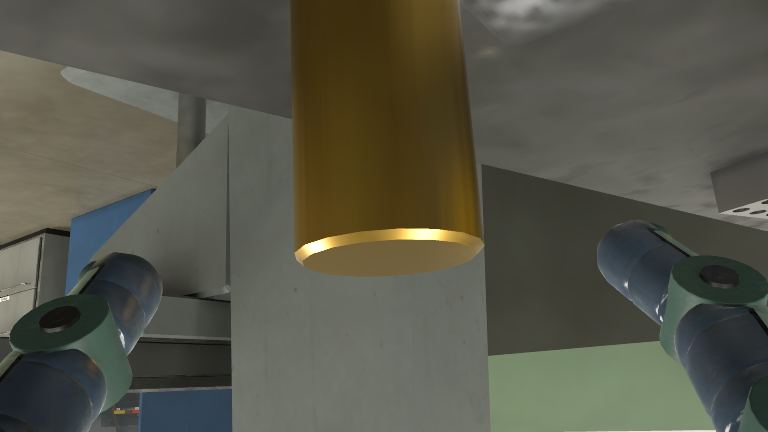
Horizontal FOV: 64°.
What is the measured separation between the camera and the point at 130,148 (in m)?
2.57

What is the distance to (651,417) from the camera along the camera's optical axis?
2070mm

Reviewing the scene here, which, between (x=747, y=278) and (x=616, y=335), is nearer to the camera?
(x=747, y=278)

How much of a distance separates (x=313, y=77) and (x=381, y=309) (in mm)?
1000

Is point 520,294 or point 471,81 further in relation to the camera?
point 520,294

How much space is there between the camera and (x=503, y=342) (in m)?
2.43

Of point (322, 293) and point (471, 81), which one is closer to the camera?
point (471, 81)

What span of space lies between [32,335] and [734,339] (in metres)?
0.08

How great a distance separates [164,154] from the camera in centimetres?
265.0

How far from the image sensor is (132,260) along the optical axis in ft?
0.29

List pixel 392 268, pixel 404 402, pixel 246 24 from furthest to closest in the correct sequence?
pixel 404 402, pixel 246 24, pixel 392 268

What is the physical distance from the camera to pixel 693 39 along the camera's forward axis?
21.6 centimetres

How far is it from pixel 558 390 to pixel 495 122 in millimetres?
2190

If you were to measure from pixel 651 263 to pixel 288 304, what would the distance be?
1177 mm

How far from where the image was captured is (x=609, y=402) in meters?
2.16

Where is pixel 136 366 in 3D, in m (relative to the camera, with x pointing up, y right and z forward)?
(-0.318, -0.523, 1.299)

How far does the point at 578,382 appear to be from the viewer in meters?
2.23

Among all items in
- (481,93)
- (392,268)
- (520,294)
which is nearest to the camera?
(392,268)

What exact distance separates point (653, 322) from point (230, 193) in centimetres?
152.9

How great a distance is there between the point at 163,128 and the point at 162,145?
175mm

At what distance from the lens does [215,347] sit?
1.48 m

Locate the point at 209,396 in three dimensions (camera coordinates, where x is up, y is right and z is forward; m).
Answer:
(-0.900, -0.870, 3.066)

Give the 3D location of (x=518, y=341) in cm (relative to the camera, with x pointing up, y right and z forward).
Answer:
(-48.8, 52.3, 239.4)
